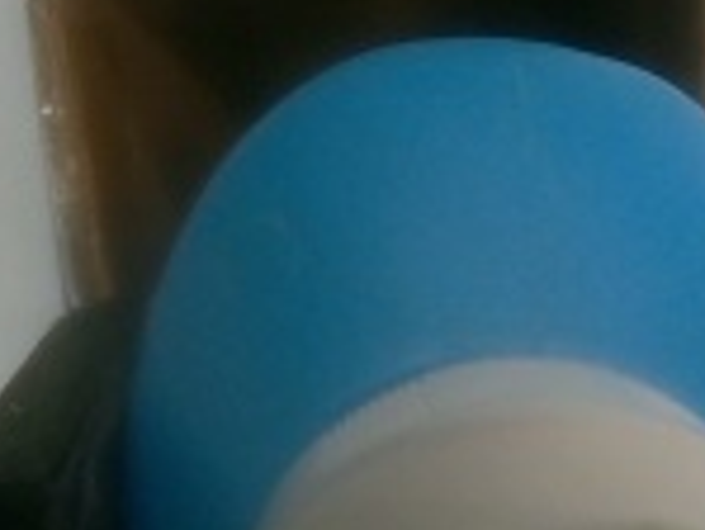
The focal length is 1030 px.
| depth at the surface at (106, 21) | 16.9 cm |
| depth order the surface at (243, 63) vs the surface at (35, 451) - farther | the surface at (243, 63) |
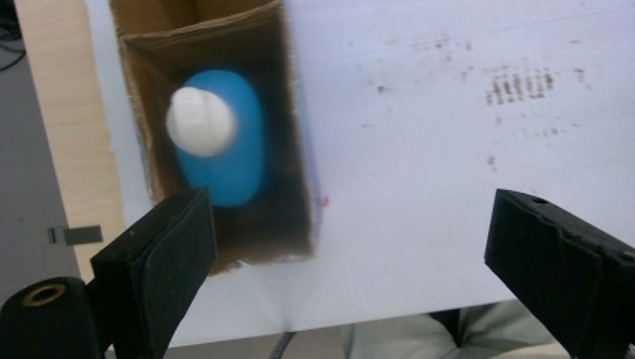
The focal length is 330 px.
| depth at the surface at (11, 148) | 102.2 cm |
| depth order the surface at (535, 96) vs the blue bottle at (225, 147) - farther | the surface at (535, 96) |
